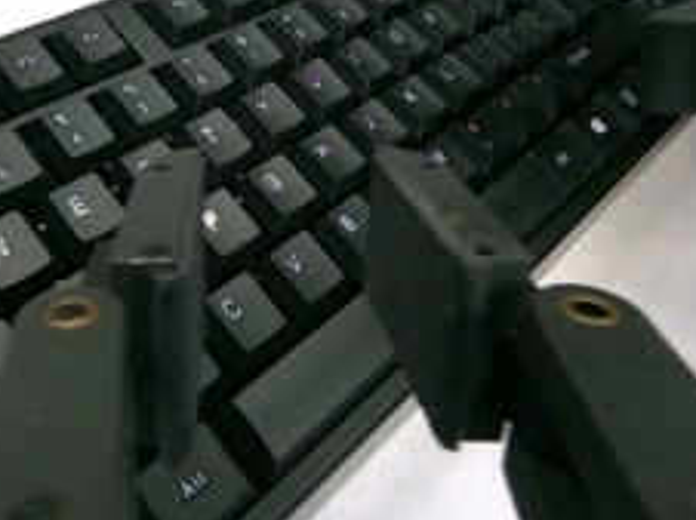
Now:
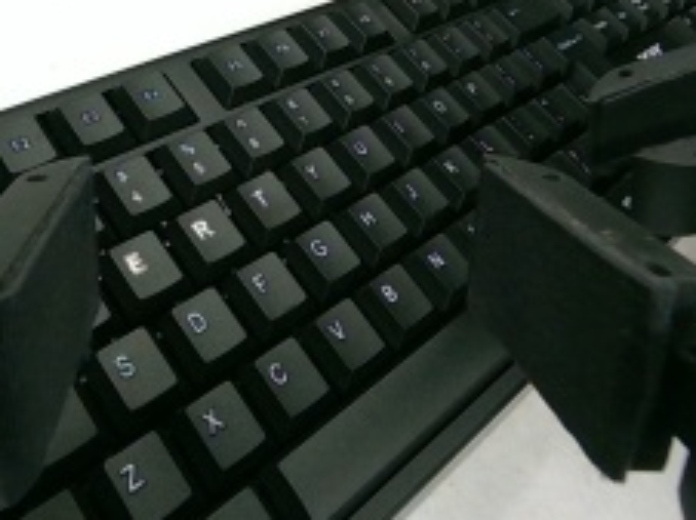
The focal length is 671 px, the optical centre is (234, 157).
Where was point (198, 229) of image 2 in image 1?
[144, 168]
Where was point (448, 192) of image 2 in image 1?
[407, 120]
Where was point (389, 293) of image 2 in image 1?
[348, 223]
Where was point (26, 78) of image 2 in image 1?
out of view
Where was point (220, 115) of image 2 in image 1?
[165, 55]
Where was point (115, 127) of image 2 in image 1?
[53, 72]
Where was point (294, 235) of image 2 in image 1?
[246, 170]
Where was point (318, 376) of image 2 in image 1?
[274, 310]
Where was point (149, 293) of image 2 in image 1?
[92, 235]
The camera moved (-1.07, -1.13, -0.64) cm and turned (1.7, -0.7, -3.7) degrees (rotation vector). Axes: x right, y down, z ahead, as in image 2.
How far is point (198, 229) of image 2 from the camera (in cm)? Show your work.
Same point in image 1: (144, 168)
Lens distortion: small
With the camera's turn undone = (144, 168) rotated by (-1.7, 0.7, 3.7) degrees = (151, 182)
Shift in x = 151 − 198 = -47 px
Pixels from centre = 151 − 234 = -83 px
Depth = (focal length × move right − pixels from centre × move ahead) / shift = (671 × (-1.07) − (-83) × (-0.64)) / (-47) = (-717.97 − 53.12) / (-47) = -771.09 / (-47) = 16.4 cm
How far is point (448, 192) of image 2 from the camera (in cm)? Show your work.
Same point in image 1: (407, 120)
Lens distortion: small
With the camera's turn undone = (407, 120) rotated by (-1.7, 0.7, 3.7) degrees = (417, 151)
Shift in y = 151 − 192 = -41 px
Pixels from centre = 151 − 157 = -6 px
Depth = (focal length × move down − pixels from centre × move ahead) / shift = (671 × (-1.13) − (-6) × (-0.64)) / (-41) = (-758.23 − 3.84) / (-41) = -762.07 / (-41) = 18.6 cm
